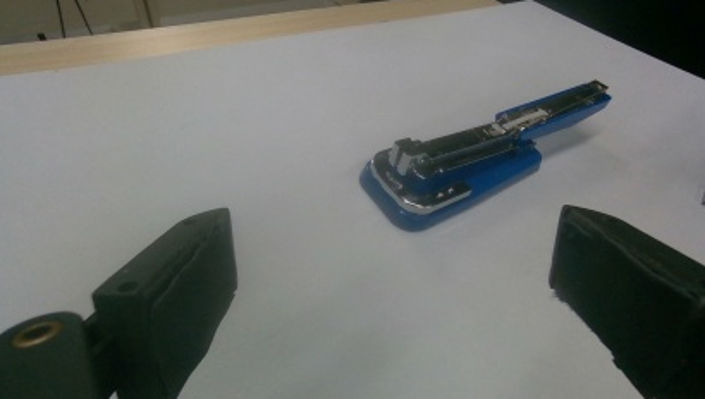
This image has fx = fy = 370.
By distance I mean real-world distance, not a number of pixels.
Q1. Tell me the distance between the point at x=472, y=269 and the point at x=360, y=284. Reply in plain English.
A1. In the real scene, the point at x=472, y=269 and the point at x=360, y=284 are separated by 6.5 centimeters, point to point.

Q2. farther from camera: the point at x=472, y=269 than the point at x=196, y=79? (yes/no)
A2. no

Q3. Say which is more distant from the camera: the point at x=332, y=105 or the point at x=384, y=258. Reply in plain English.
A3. In this photo, of the point at x=332, y=105 and the point at x=384, y=258, the more distant one is the point at x=332, y=105.

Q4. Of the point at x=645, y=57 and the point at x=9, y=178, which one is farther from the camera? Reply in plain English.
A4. Comparing how far the point at x=9, y=178 and the point at x=645, y=57 are from the camera, the farther is the point at x=645, y=57.

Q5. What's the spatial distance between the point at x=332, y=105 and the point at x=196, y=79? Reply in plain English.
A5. The actual distance between the point at x=332, y=105 and the point at x=196, y=79 is close to 11.0 centimeters.

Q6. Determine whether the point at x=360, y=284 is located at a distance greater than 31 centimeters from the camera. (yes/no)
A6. no

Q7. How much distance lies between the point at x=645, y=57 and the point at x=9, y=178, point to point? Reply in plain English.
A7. The straight-line distance between the point at x=645, y=57 and the point at x=9, y=178 is 63.6 centimeters.

